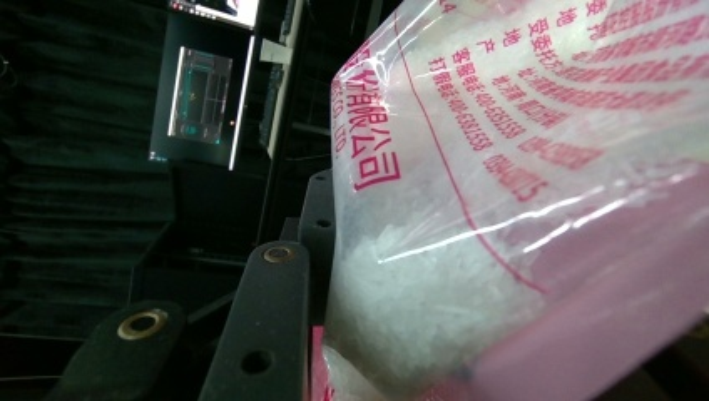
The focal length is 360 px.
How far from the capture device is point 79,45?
1916 mm

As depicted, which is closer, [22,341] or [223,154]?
[223,154]

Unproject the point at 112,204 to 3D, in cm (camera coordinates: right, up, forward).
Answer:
(-145.1, -2.3, 216.6)

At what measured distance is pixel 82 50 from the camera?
1923 mm

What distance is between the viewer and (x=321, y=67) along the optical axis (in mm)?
1859

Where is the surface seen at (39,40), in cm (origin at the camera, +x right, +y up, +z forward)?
(-164.4, 83.5, 188.2)

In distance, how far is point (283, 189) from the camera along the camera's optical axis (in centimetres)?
174.8

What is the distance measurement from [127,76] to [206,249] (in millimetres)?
1053

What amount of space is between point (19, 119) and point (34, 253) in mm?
783

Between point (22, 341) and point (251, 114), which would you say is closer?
point (251, 114)

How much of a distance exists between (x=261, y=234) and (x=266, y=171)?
655mm

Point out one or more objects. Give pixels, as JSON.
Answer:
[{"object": "film", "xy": [504, 167]}]

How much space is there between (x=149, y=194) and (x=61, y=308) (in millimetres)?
927

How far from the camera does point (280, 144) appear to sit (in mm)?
1268

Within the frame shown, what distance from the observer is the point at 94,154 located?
207.8cm

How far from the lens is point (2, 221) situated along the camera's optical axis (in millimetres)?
2073

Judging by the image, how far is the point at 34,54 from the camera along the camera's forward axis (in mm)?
1894
